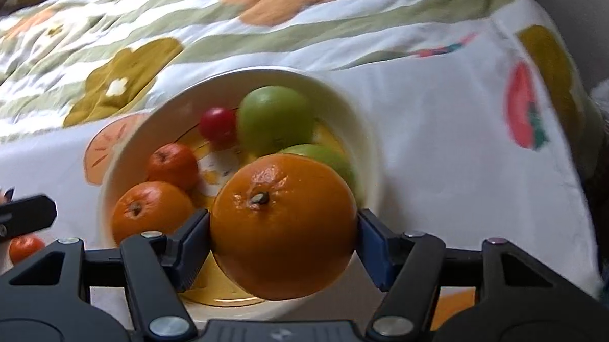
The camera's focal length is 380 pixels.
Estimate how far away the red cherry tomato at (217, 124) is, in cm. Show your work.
Actual size ≈ 3.1 cm
Edge pixels: (217, 106), (217, 146)
Size in pixels = 146 − 106 = 40 px
Distance = focal length × actual size ÷ size in pixels = 380 × 3.1 ÷ 40 = 29.4 cm
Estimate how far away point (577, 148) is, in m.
0.46
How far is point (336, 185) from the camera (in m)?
0.12
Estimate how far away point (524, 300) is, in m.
0.06
